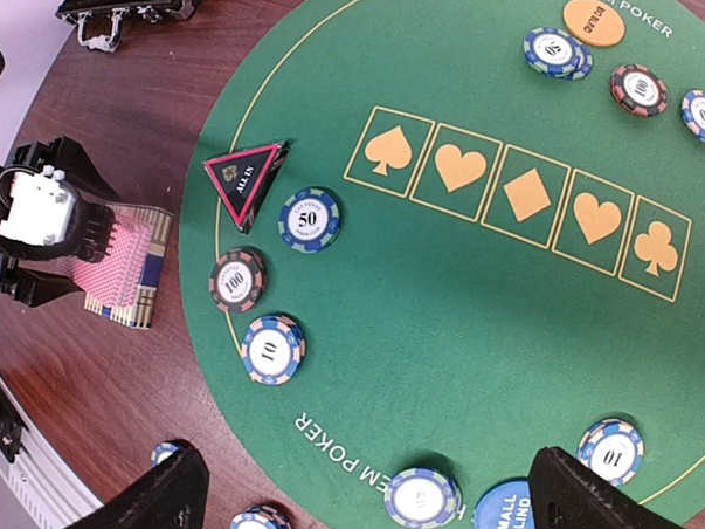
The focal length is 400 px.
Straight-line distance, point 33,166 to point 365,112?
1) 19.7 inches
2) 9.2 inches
2)
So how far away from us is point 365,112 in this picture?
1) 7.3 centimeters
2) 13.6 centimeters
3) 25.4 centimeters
3)
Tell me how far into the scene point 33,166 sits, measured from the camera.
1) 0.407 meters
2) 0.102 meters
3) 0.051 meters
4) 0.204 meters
4)
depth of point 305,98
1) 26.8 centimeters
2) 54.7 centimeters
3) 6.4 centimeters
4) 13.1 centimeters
1)
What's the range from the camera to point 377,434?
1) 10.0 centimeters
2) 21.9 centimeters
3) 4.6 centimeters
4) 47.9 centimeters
2)
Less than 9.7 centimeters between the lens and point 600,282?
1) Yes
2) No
2)
